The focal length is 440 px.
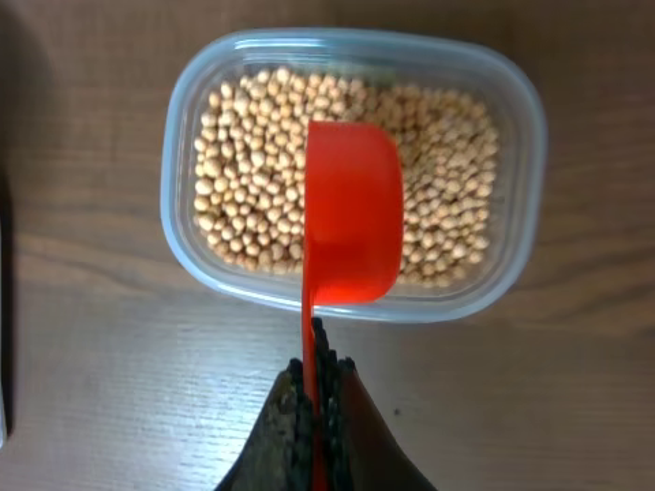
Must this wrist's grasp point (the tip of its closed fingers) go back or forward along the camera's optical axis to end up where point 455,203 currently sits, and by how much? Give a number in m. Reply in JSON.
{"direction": "forward", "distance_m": 0.113}

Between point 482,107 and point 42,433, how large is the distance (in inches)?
13.10

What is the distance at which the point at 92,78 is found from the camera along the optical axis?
26.3cm

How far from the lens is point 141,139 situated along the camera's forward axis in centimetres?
26.5

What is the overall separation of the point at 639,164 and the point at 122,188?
0.984 ft

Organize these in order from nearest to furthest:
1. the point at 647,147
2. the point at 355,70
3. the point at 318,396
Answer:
the point at 318,396
the point at 355,70
the point at 647,147

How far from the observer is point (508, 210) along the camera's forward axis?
0.191 meters

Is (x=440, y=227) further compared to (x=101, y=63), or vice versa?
(x=101, y=63)

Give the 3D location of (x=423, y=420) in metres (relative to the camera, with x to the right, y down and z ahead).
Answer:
(0.058, 0.106, 0.270)

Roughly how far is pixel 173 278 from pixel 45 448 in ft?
0.494

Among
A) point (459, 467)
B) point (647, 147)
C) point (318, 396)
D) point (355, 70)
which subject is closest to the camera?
point (318, 396)

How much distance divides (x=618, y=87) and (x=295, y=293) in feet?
0.689

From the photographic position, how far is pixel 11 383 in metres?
0.285

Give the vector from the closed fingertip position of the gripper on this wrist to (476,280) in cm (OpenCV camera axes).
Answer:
(7.0, -1.9, 10.2)

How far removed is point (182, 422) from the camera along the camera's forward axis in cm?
28.0

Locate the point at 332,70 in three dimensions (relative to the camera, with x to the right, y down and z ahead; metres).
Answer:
(0.002, -0.079, 0.199)

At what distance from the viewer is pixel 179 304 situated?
10.75 inches

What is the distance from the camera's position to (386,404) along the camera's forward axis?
271mm

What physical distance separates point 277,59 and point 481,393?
0.710 ft

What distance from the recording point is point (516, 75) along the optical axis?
0.180 meters

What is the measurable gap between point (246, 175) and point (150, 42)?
0.122 metres

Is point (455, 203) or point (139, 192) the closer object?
point (455, 203)

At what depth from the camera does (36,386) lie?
284 mm

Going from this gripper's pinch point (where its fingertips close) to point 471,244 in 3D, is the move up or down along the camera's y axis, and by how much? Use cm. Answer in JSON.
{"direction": "up", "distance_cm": 3.5}

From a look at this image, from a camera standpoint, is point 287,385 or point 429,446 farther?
point 429,446

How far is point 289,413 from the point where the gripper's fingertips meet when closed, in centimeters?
1.7

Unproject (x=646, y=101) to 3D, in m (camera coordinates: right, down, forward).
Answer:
(0.173, -0.078, 0.248)
